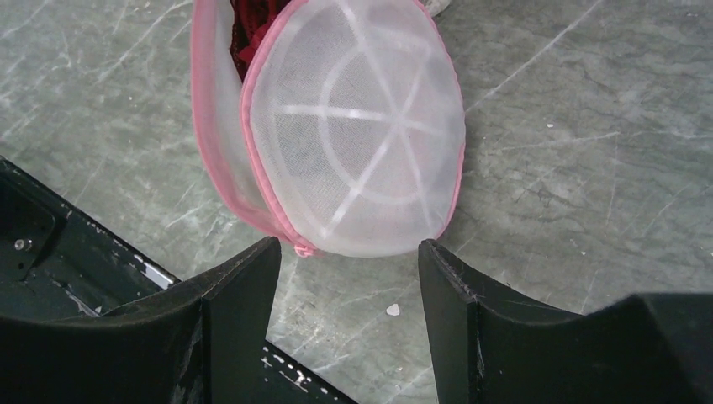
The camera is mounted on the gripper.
Q1. The laundry bag near (330, 135) sideways from the fingers: how far in cm? Roughly is fine. Return JSON. Count right as positive.
A1. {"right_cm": -1}

Q2. What's the approach distance from the fingertips to the laundry bag near (330, 135) in cm? Roughly is fine. Return JSON.
A2. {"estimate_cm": 7}

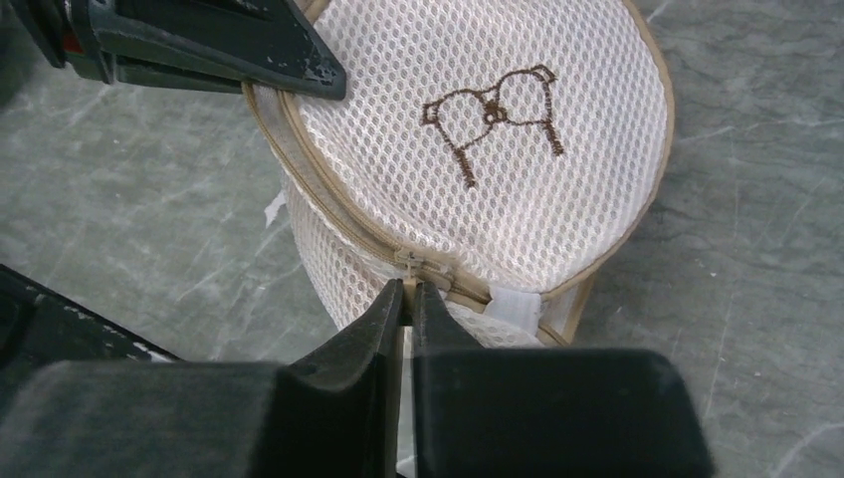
Q3. What's the approach distance from the fingertips to the bag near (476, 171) in cm? Roughly is fine. Return JSON.
A3. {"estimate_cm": 5}

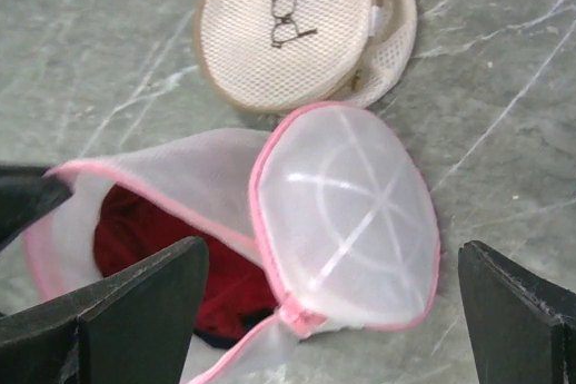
Q4. What's the approach distance from the fingertips to the laundry bag near (301, 198) in cm? Roughly is fine. Return JSON.
A4. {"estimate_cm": 10}

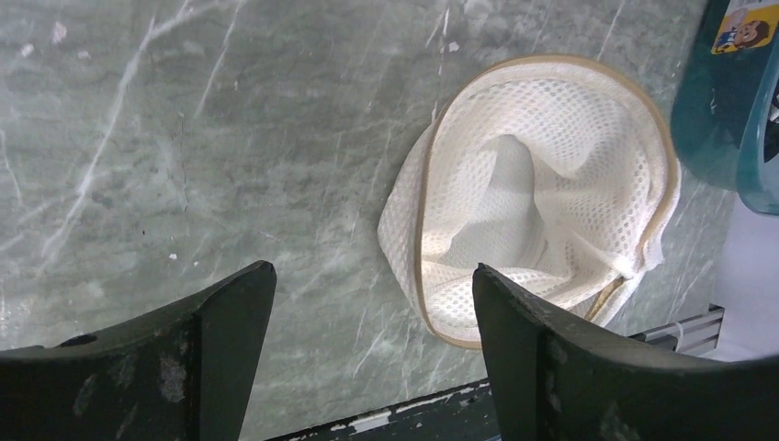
Q5. What's the approach distance from the fingertips to the teal bin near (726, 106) in cm? Roughly is fine. Return JSON.
A5. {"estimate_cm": 26}

